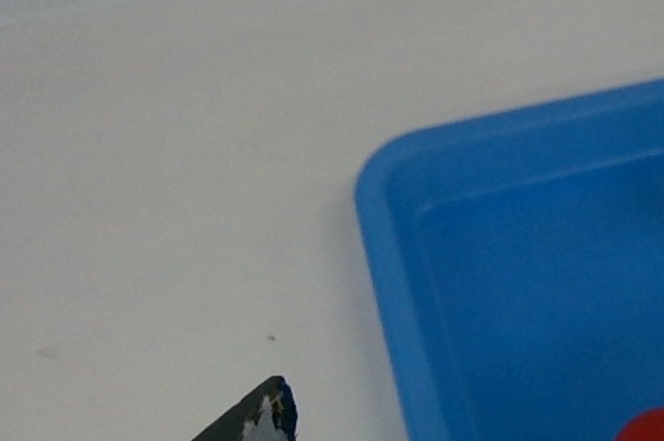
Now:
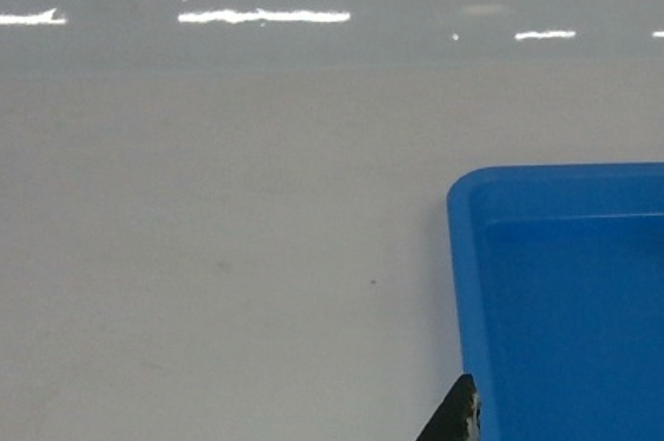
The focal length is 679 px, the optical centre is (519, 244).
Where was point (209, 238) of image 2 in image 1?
[27, 301]
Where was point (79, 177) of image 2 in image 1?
out of view
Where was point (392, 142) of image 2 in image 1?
[270, 98]
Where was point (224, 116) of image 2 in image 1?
[25, 92]
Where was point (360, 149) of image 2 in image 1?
[227, 116]
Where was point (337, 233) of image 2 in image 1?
[211, 260]
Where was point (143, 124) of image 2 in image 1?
out of view
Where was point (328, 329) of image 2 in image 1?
hidden
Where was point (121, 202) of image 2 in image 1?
out of view
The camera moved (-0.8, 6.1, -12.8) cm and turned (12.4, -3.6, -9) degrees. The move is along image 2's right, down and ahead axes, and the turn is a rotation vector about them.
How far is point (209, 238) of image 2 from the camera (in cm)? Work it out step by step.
Same point in image 1: (27, 301)
Lens distortion: small
Corrected for the turn = (27, 301) rotated by (-12.4, 3.6, 9) degrees = (62, 373)
Parallax in x = 62 - 209 = -147 px
Pixels from centre = 62 - 519 = -457 px
Depth = (focal length × move right - pixels from centre × move ahead) / parallax = (679 × (-0.8) - (-457) × (-12.8)) / (-147) = (-543.2 - 5849.6) / (-147) = -6392.8 / (-147) = 43.5 cm
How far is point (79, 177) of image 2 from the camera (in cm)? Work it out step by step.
Same point in image 1: out of view, so can't triangulate
Depth by eye ≈ 46.4 cm
